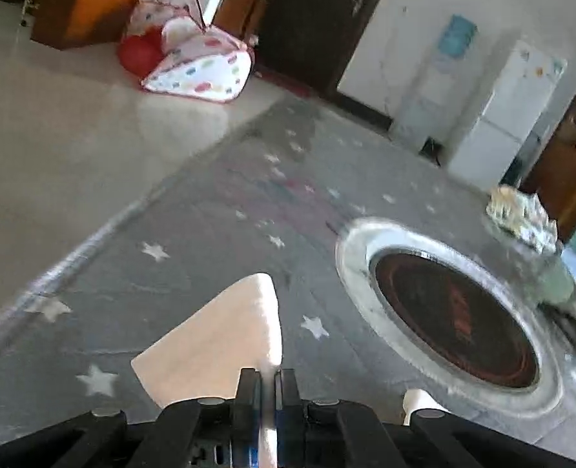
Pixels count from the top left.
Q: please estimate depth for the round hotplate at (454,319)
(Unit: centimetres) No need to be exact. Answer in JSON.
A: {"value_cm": 49}
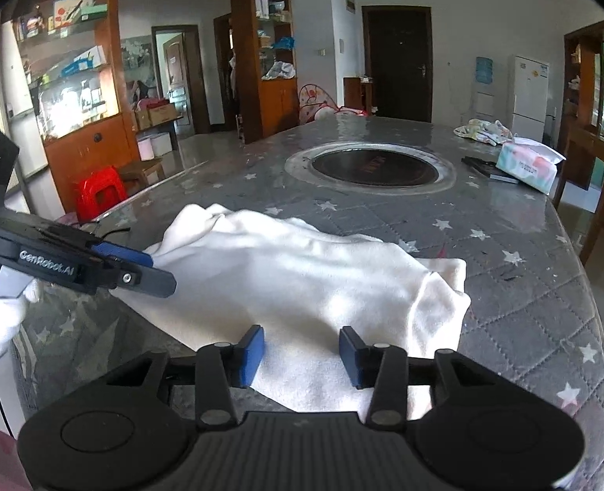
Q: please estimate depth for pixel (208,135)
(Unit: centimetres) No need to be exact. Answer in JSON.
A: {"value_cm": 436}
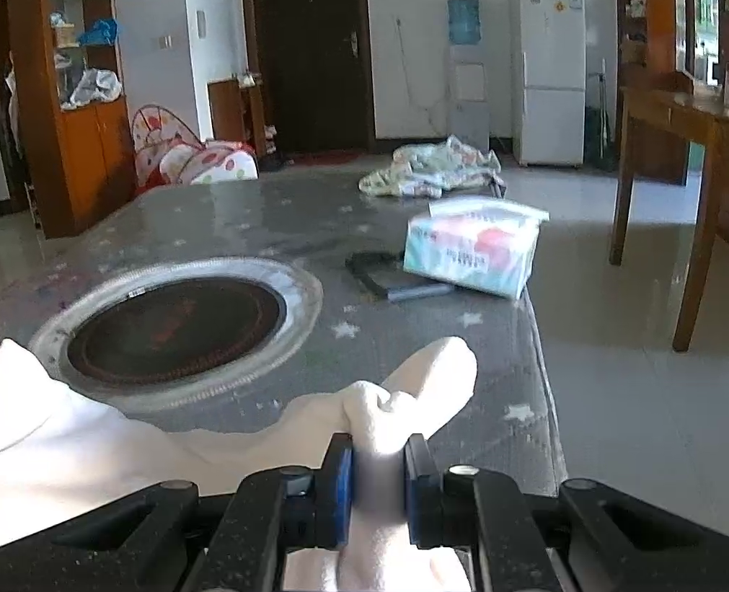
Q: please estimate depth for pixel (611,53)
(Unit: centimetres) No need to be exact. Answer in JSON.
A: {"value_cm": 367}
